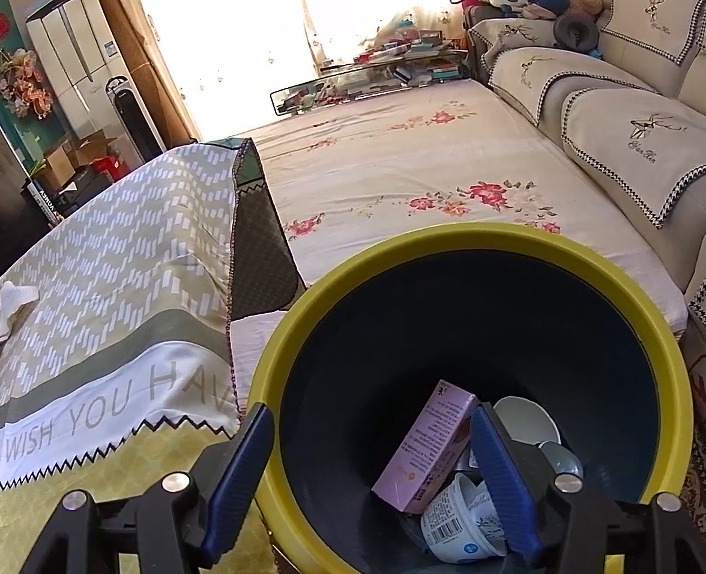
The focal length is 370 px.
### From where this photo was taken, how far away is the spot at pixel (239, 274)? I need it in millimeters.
470 mm.

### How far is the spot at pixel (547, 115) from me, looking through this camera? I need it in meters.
1.123 m.

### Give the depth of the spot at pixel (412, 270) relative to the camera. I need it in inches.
9.5 in.

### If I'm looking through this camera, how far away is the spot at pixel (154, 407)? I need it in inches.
5.4 in.

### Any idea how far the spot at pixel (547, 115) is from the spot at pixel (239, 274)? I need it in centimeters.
124.6 cm.

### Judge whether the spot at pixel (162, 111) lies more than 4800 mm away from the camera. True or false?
False.

